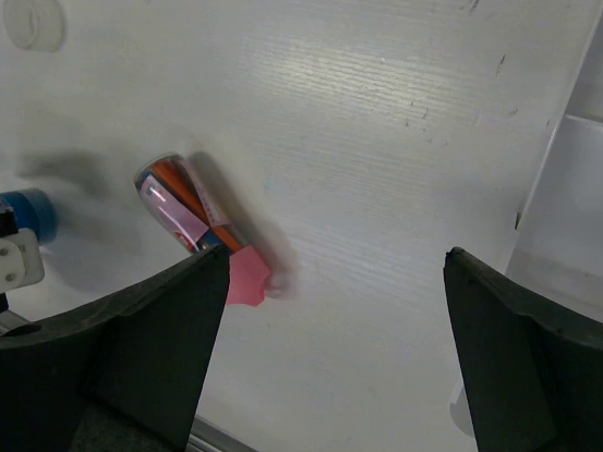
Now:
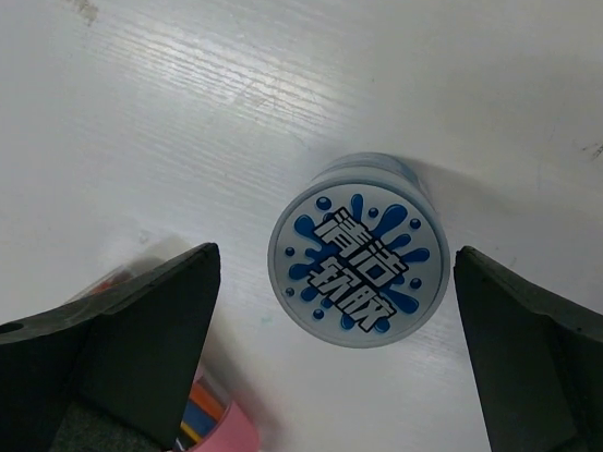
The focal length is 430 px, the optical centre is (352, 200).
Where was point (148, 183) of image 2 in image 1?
[189, 99]
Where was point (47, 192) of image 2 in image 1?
[140, 117]
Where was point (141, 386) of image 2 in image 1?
on the gripper
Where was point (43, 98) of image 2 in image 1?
[131, 57]
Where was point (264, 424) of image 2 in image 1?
[277, 268]
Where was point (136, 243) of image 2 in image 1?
[188, 142]
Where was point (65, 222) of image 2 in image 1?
[151, 135]
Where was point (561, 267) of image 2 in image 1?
[463, 111]
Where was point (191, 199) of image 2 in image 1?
[213, 106]
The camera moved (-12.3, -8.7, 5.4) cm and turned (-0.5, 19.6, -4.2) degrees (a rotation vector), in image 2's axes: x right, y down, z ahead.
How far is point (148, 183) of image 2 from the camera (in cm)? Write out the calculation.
In image 1: (189, 99)
Lens distortion: small
Corrected for the turn = (189, 99) rotated by (0.5, -19.6, 4.2) degrees = (-3, 51)
Disparity in x = -3 - 148 = -151 px
Pixels from centre = -3 - 352 = -355 px
Depth = (focal length · move right - pixels from centre · move ahead) / disparity = (430 · (-12.3) - (-355) · 5.4) / (-151) = (-5289 - (-1917)) / (-151) = -3372 / (-151) = 22.3 cm
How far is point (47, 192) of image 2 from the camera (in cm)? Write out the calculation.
In image 1: (140, 117)
Lens distortion: small
Corrected for the turn = (140, 117) rotated by (0.5, -19.6, 4.2) degrees = (-82, 63)
Disparity in x = -82 - 47 = -129 px
Pixels from centre = -82 - 352 = -434 px
Depth = (focal length · move right - pixels from centre · move ahead) / disparity = (430 · (-12.3) - (-434) · 5.4) / (-129) = (-5289 - (-2343.6)) / (-129) = -2945.4 / (-129) = 22.8 cm
